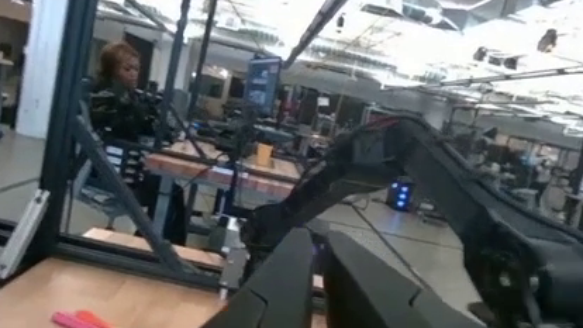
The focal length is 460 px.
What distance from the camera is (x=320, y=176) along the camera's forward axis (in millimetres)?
606

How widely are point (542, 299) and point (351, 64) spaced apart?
4558 millimetres

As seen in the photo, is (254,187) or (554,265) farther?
(254,187)

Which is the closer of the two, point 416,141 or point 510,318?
point 510,318

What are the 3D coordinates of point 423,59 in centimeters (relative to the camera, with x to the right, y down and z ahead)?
(131.4, -104.3, 468.7)

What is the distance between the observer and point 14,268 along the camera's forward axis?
63.9 centimetres

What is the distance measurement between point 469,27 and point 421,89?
2.373 ft

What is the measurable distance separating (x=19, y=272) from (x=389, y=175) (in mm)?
547

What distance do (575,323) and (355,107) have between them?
4.468 metres

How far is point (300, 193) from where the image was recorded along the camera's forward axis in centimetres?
66.1

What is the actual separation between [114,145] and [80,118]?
1313mm

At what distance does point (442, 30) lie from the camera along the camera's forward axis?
15.151 feet

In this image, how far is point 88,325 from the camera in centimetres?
55.0

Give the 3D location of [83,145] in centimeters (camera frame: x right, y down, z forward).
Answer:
(-32.3, -2.9, 70.0)

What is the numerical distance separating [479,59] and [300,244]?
5.014m

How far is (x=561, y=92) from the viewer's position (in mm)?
4527

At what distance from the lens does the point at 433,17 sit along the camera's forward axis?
4.584 m

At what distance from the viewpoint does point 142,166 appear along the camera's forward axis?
6.338ft

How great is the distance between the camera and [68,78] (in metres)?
0.669

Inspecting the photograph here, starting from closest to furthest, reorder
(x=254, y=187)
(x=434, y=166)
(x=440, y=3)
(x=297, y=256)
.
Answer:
(x=297, y=256)
(x=434, y=166)
(x=254, y=187)
(x=440, y=3)

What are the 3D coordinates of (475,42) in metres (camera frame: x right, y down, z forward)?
(1.796, -1.185, 4.600)

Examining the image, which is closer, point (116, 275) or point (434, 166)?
point (434, 166)

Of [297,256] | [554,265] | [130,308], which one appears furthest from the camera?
[130,308]
